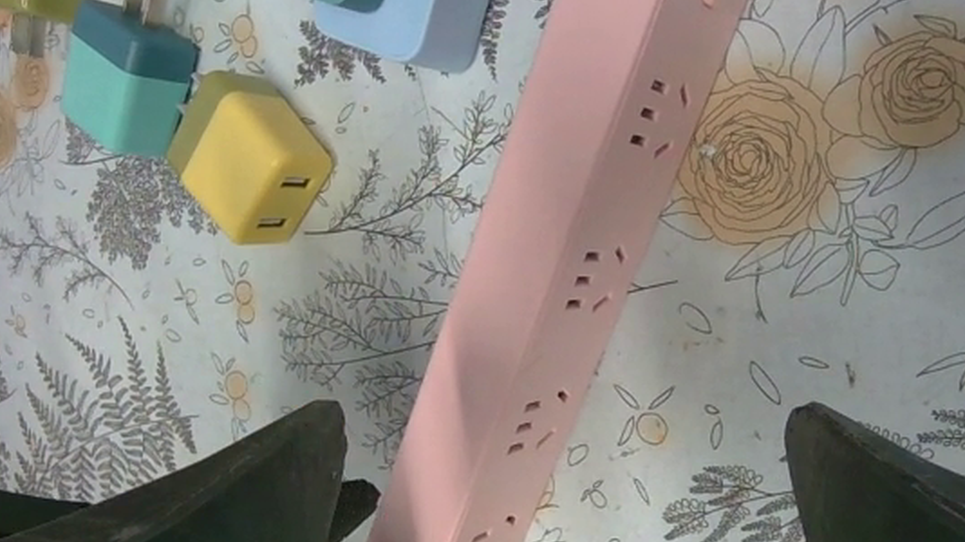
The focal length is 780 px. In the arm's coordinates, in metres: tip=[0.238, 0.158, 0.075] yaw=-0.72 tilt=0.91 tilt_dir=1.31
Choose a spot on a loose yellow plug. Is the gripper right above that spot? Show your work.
Loose yellow plug: at (248, 156)
Where the gripper would land: (698, 374)
Error right in the picture ~ -0.140 m
Error up in the picture ~ 0.064 m
Picture right, in the arm's axes = (cos(yaw), sin(yaw)) = (cos(-0.72), sin(-0.72)) = (0.752, -0.659)
Picture up, in the arm's axes = (-sin(yaw), cos(yaw)) = (0.659, 0.752)
Move = error right * picture right + error up * picture up = -0.140 * (0.752, -0.659) + 0.064 * (0.659, 0.752) = (-0.063, 0.140) m
Target = tip + move = (0.238, 0.158) + (-0.063, 0.140) = (0.175, 0.298) m
Length of the move = sqrt((-0.063)**2 + 0.140**2) = 0.154 m
Lined up (within 0.02 m)? 0.154 >= 0.02, so no
